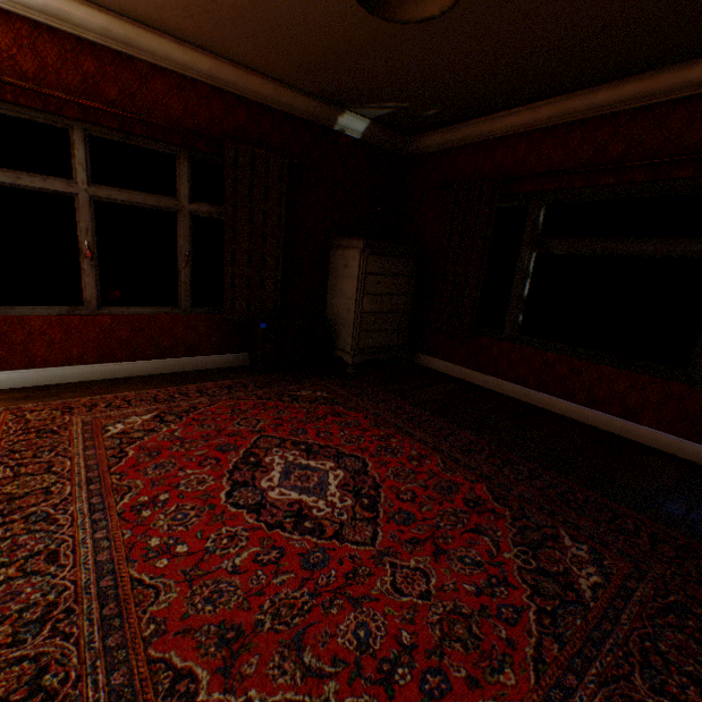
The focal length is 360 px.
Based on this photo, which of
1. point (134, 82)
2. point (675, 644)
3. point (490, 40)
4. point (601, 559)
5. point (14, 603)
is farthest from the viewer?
point (134, 82)

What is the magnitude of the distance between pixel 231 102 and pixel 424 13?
110 inches

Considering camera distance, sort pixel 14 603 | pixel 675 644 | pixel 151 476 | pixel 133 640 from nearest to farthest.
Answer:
1. pixel 133 640
2. pixel 14 603
3. pixel 675 644
4. pixel 151 476

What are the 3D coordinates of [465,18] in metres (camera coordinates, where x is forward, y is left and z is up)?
(2.72, -0.84, 2.45)

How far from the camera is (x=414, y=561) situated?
5.62 feet

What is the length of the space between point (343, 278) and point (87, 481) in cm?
348

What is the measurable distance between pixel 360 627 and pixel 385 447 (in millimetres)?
1470

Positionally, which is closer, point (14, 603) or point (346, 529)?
point (14, 603)

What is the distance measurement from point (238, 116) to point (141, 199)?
136cm

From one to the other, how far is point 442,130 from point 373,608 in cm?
525

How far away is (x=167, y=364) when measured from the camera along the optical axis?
13.2ft

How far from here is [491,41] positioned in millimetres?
2952

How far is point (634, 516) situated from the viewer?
7.39ft

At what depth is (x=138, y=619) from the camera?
4.34ft

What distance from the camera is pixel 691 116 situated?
3046 millimetres

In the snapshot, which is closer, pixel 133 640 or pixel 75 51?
pixel 133 640

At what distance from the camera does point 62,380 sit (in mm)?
3473

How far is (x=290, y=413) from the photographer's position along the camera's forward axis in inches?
128

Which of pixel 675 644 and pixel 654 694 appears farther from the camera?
pixel 675 644

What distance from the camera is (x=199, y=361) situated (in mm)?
4233

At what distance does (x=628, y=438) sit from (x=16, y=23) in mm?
6254

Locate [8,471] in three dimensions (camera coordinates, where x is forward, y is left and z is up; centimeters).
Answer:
(208, 199, -70)

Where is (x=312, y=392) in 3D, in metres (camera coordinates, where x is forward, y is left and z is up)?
(3.83, 0.41, -0.45)
